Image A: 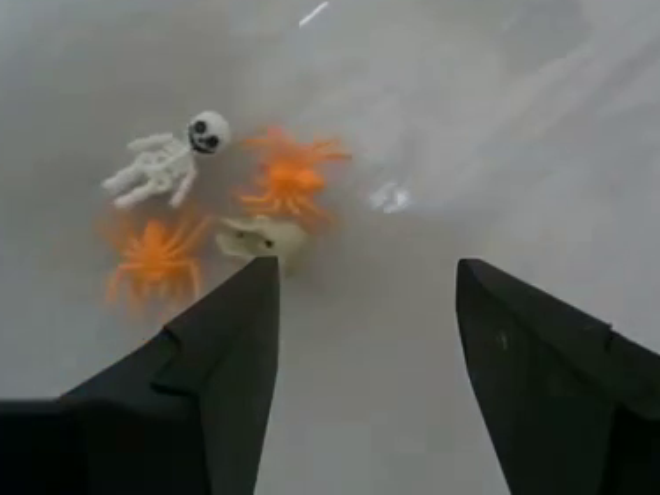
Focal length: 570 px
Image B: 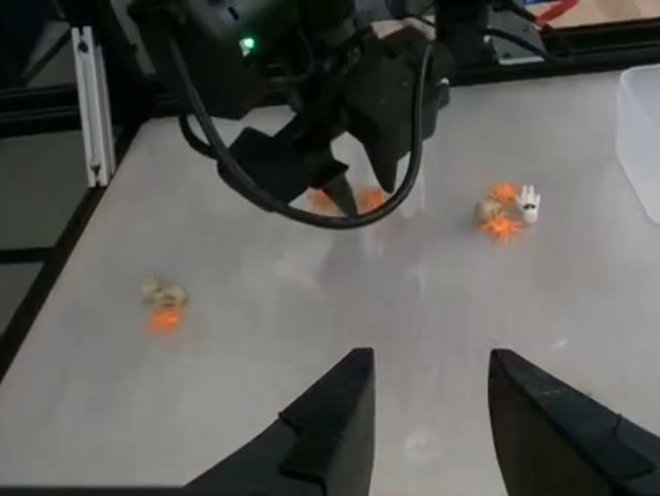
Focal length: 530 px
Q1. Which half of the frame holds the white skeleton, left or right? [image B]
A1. right

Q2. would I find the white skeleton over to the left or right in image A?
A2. left

